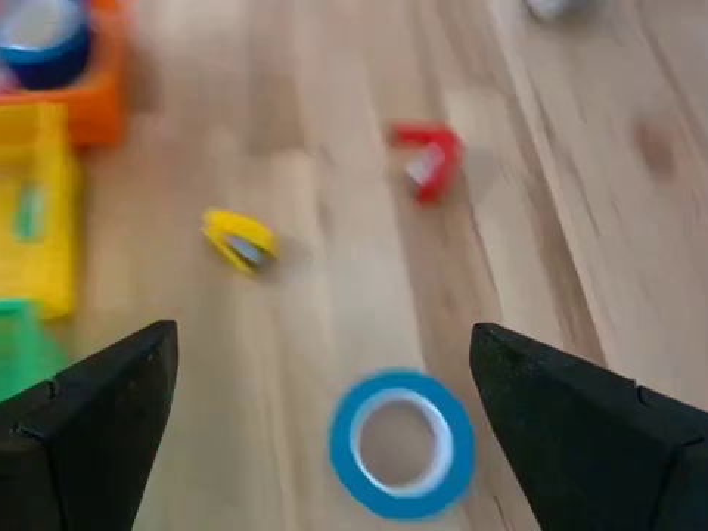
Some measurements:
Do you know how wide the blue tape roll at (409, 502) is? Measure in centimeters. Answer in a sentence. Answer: I'd estimate 6.1 cm.
